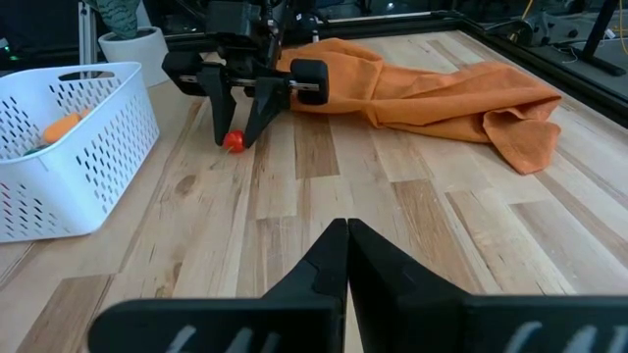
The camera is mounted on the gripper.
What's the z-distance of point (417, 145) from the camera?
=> 13.5 inches
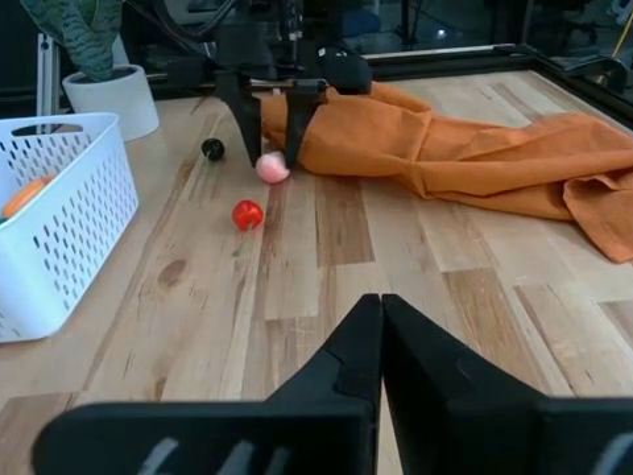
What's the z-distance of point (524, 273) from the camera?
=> 11.6 inches
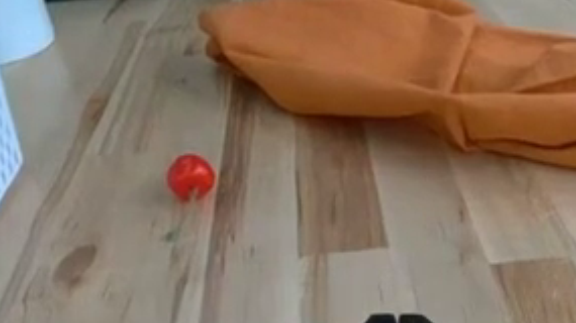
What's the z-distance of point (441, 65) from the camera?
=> 17.4 inches
